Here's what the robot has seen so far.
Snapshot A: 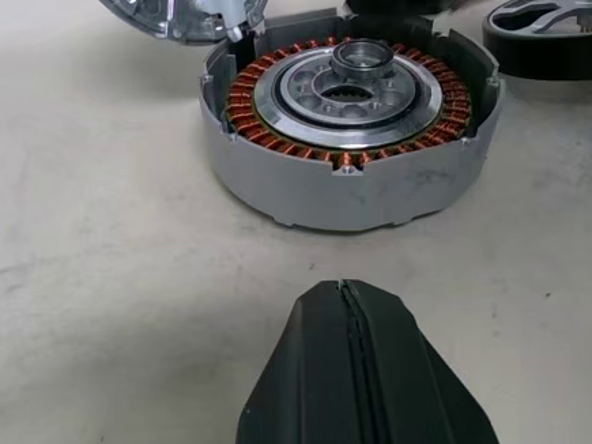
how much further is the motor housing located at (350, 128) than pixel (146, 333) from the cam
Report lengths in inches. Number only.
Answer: 0.9
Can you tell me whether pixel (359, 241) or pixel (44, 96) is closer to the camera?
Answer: pixel (359, 241)
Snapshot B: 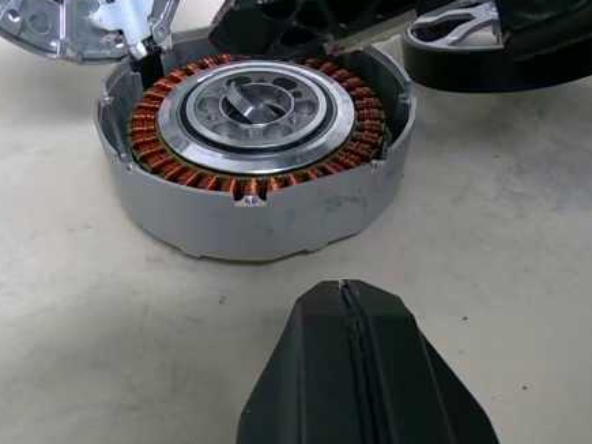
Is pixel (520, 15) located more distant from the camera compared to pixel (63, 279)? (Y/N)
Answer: N.
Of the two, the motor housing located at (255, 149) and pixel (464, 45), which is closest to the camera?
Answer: motor housing located at (255, 149)
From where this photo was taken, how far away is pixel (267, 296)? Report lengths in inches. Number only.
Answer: 5.6
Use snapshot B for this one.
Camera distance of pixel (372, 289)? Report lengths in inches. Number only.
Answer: 3.5
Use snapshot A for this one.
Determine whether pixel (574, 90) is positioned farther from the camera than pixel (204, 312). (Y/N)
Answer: Y.
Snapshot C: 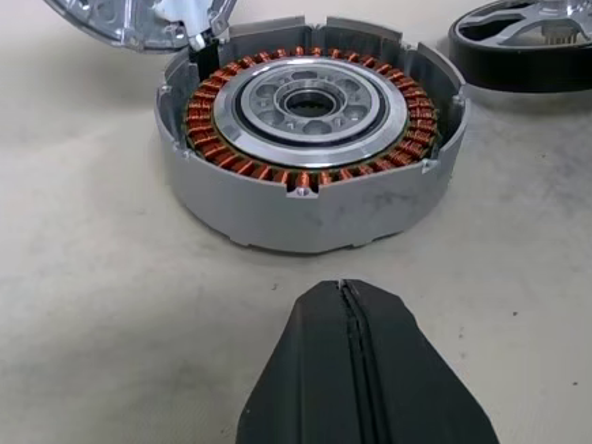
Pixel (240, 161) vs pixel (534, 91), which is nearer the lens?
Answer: pixel (240, 161)
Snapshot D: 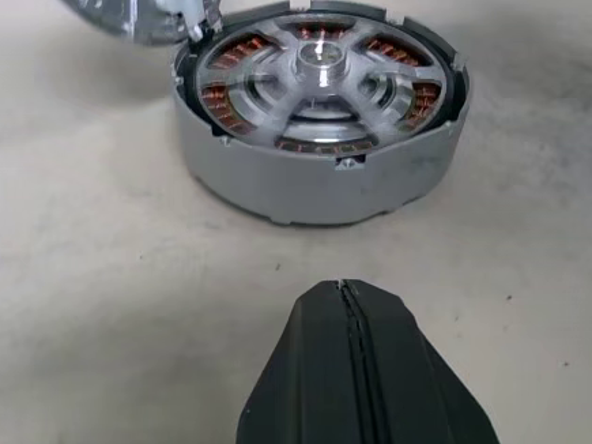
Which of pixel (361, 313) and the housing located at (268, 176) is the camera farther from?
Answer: housing located at (268, 176)
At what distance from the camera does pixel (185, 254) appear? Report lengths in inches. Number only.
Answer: 6.1
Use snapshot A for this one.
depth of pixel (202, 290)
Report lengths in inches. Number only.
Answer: 5.7
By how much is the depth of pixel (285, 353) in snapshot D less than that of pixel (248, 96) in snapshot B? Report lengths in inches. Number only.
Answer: 3.7
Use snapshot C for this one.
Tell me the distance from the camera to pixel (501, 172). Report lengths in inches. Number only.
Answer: 7.1
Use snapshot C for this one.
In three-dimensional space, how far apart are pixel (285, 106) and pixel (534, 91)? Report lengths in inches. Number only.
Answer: 3.4
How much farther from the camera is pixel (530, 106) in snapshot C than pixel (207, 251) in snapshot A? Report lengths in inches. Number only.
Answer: 2.0
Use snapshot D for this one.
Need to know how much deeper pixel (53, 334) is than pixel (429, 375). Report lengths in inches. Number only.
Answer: 2.7
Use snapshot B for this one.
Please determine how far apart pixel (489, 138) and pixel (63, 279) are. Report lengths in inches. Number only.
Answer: 5.8
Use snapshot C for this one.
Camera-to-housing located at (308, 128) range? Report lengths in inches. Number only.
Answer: 6.2
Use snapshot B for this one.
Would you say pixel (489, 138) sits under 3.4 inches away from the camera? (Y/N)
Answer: N.
